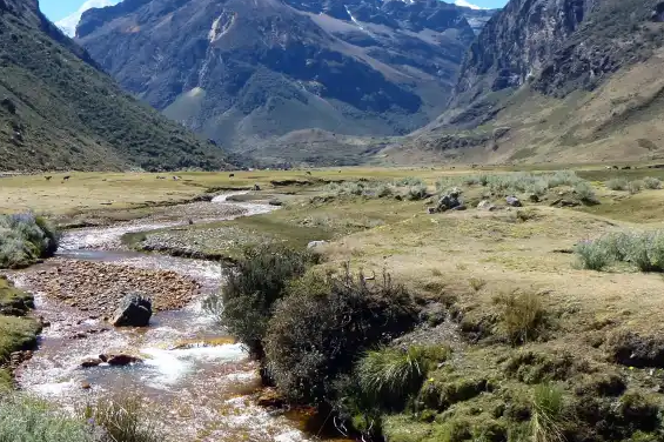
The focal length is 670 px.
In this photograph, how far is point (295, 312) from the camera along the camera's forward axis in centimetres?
1519

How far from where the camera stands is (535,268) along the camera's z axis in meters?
17.2

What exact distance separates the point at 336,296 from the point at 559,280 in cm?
487

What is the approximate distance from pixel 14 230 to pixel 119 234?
393 inches

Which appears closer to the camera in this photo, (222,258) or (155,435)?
(155,435)

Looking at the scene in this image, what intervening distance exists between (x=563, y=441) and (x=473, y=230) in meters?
14.6

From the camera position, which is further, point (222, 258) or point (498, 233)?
point (222, 258)

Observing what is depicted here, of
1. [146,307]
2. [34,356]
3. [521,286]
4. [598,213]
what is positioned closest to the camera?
[521,286]

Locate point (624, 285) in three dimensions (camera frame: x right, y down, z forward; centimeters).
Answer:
(602, 133, 1431)

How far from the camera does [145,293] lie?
83.5ft

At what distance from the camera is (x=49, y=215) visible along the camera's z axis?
165 ft

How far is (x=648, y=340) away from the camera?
1141cm

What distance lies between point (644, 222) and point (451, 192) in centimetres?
1202

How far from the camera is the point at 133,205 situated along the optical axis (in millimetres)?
60271

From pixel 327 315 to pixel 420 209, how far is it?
1118 inches

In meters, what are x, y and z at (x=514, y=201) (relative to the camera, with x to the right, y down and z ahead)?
(8.80, -0.93, 33.24)

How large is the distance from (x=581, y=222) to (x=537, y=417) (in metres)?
16.5

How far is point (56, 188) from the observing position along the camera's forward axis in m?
73.0

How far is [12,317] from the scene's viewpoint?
20.1 m

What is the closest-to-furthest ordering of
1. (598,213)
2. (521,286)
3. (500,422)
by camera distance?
1. (500,422)
2. (521,286)
3. (598,213)

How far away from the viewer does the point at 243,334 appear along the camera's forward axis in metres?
17.3

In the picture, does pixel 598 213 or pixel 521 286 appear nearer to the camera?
pixel 521 286

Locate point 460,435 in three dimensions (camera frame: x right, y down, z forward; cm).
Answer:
(215, 362, 1147)
